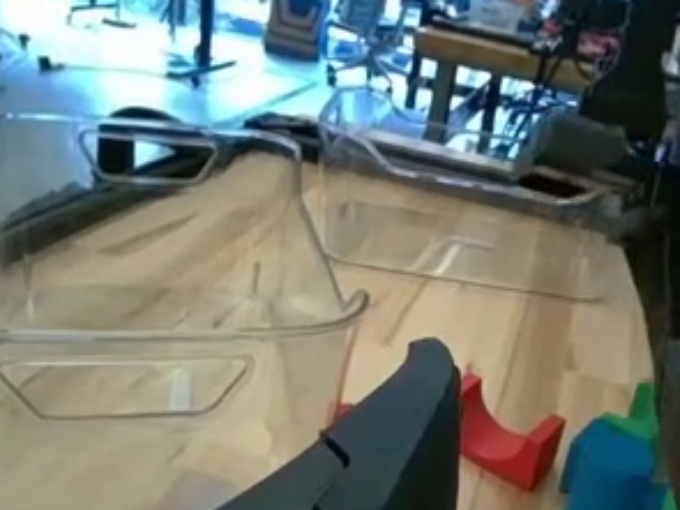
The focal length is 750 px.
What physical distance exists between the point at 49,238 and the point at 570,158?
35.6cm

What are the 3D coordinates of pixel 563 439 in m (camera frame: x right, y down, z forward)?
(0.114, 0.094, 0.367)

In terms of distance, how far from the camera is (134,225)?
55.0 centimetres

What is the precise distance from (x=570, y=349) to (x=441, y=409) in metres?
0.389

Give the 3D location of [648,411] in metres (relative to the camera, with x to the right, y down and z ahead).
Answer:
(0.152, 0.078, 0.348)

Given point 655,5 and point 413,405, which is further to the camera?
point 655,5

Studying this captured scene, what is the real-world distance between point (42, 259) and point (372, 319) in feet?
0.665

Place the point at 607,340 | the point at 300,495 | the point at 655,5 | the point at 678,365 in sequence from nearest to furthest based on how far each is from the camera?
the point at 300,495 < the point at 678,365 < the point at 607,340 < the point at 655,5

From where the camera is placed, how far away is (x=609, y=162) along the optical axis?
0.277 m

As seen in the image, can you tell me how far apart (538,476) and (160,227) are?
324 millimetres

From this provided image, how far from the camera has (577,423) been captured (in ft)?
1.247

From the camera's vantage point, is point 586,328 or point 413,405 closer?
point 413,405

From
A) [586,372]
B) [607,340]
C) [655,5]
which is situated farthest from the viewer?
[655,5]

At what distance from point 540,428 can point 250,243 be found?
26.4 centimetres

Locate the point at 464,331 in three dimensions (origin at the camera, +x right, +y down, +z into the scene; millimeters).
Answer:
(78, 47, 458)

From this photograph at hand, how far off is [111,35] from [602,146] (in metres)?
4.326

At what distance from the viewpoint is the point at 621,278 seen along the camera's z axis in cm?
54.6

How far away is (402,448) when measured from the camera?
7.2cm

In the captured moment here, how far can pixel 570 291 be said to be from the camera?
0.518 m

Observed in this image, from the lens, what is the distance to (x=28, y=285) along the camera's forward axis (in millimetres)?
465

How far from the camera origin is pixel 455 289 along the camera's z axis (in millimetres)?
509

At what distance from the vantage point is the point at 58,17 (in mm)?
4397
